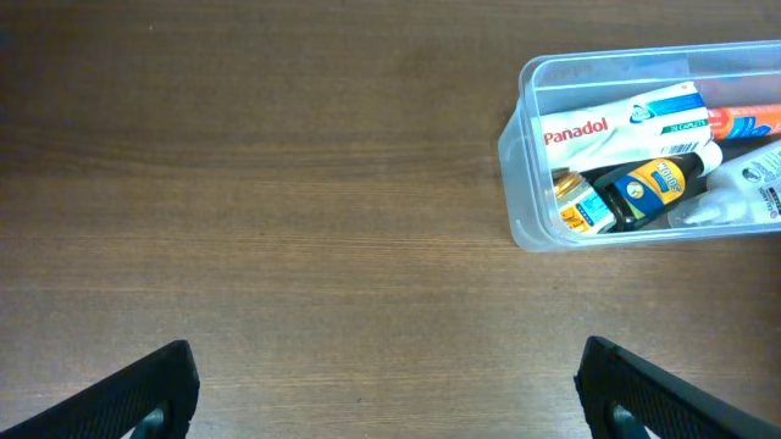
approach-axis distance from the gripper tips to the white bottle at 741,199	8.9 in
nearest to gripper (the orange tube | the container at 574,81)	The container
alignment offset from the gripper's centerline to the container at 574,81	Right: 5.4 in and up: 1.4 in
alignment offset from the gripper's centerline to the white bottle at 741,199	Right: 11.2 in and down: 2.1 in
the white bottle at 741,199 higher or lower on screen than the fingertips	Higher
